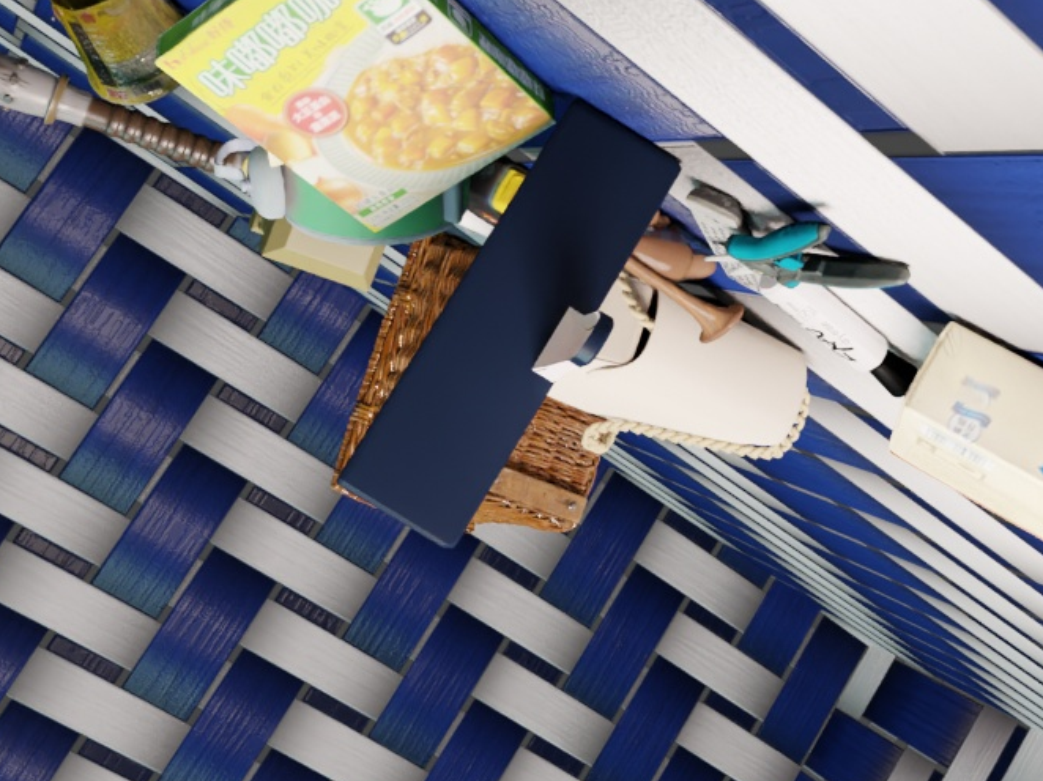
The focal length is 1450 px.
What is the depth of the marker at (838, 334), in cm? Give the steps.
Edge pixels: (779, 284), (907, 391)
Actual size across the line of sight ≈ 9.6 cm
Size in the image = √((907 - 779)² + (391 - 284)²) = 167 px
Depth = focal length · actual size / size in the image = 1450 · 9.6 / 167 = 83.4 cm
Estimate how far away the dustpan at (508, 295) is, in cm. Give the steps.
Edge pixels: (630, 128), (391, 516)
Actual size across the line of sight ≈ 24.4 cm
Size in the image = √((630 - 391)² + (516 - 128)²) = 456 px
Depth = focal length · actual size / size in the image = 1450 · 24.4 / 456 = 77.6 cm
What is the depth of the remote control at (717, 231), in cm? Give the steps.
Edge pixels: (693, 177), (757, 292)
Actual size across the line of sight ≈ 7.5 cm
Size in the image = √((757 - 693)² + (292 - 177)²) = 132 px
Depth = focal length · actual size / size in the image = 1450 · 7.5 / 132 = 82.4 cm
